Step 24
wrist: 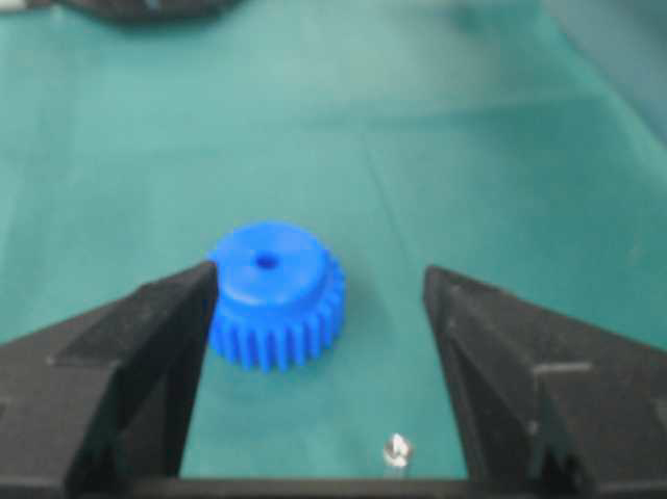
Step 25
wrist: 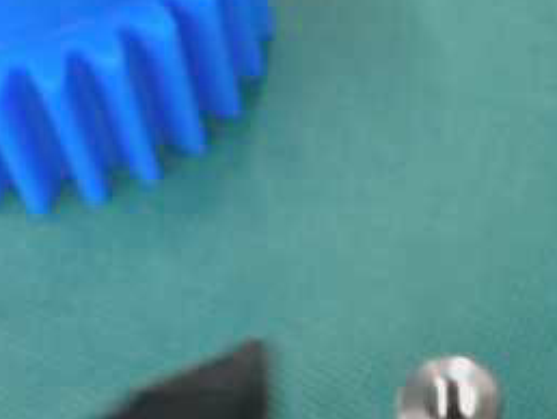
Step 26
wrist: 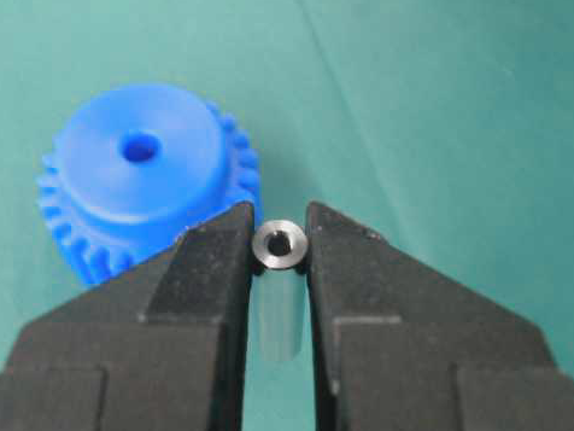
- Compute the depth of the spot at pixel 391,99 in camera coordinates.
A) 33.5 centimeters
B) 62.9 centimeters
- A) 33.5 centimeters
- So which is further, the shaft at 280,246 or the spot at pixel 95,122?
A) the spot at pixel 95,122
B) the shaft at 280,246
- A) the spot at pixel 95,122
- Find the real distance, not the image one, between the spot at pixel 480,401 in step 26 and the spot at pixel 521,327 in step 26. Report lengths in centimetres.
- 1.7 centimeters
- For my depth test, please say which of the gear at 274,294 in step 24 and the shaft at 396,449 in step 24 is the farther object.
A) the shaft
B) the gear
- B) the gear
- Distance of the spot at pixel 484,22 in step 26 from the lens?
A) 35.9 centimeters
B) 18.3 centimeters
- A) 35.9 centimeters
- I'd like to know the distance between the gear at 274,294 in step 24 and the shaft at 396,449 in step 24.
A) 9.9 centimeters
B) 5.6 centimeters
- A) 9.9 centimeters
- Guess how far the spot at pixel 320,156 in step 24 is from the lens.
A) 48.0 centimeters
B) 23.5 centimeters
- A) 48.0 centimeters
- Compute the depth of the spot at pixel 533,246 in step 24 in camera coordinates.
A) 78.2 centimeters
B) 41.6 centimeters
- B) 41.6 centimeters
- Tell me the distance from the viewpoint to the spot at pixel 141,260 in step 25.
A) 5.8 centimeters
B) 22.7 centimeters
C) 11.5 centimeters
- B) 22.7 centimeters
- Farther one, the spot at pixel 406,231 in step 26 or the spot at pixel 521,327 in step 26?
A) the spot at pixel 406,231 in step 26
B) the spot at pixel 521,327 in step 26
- A) the spot at pixel 406,231 in step 26
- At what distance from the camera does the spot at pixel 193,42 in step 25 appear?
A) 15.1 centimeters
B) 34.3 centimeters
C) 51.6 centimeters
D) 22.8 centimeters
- D) 22.8 centimeters
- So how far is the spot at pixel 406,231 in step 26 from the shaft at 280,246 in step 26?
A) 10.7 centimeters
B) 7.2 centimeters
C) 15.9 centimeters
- C) 15.9 centimeters
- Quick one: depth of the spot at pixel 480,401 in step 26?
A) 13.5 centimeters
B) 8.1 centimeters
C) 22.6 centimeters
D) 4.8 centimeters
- B) 8.1 centimeters
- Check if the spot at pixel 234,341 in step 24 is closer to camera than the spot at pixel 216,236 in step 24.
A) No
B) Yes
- B) Yes
